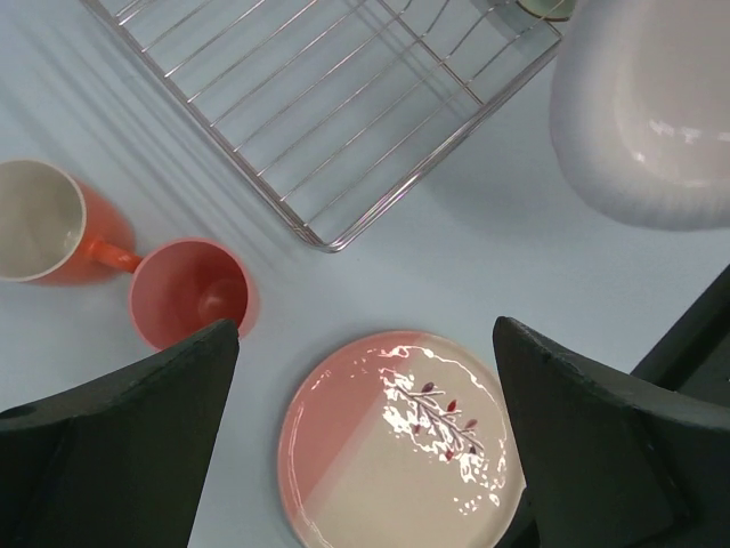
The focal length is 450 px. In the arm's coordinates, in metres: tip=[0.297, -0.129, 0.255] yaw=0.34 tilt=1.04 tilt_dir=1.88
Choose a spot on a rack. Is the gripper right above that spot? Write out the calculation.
Rack: at (307, 102)
Where the gripper would land: (351, 341)
Error right in the image ≈ -0.041 m
Error up in the image ≈ 0.218 m
Image right, in the arm's axes = (cos(yaw), sin(yaw)) = (cos(0.34), sin(0.34)) = (0.943, 0.333)
Image up, in the arm's axes = (-sin(yaw), cos(yaw)) = (-0.333, 0.943)
Move = error right × image right + error up × image up = -0.041 × (0.943, 0.333) + 0.218 × (-0.333, 0.943) = (-0.111, 0.192) m
Target = tip + move = (0.297, -0.129) + (-0.111, 0.192) = (0.186, 0.063) m
Length of the move = √((-0.111)² + 0.192²) = 0.222 m
Lined up (within 0.02 m)? 0.222 ≥ 0.02, so no
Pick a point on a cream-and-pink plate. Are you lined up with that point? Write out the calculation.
Cream-and-pink plate: at (394, 451)
Where the gripper would land: (351, 341)
Error right in the image ≈ 0.036 m
Error up in the image ≈ -0.092 m
Image right, in the arm's axes = (cos(yaw), sin(yaw)) = (cos(0.34), sin(0.34)) = (0.943, 0.333)
Image up, in the arm's axes = (-sin(yaw), cos(yaw)) = (-0.333, 0.943)
Move = error right × image right + error up × image up = 0.036 × (0.943, 0.333) + (-0.092) × (-0.333, 0.943) = (0.065, -0.075) m
Target = tip + move = (0.297, -0.129) + (0.065, -0.075) = (0.362, -0.204) m
Length of the move = √(0.065² + (-0.075)²) = 0.099 m
Lined up (within 0.02 m)? 0.099 ≥ 0.02, so no
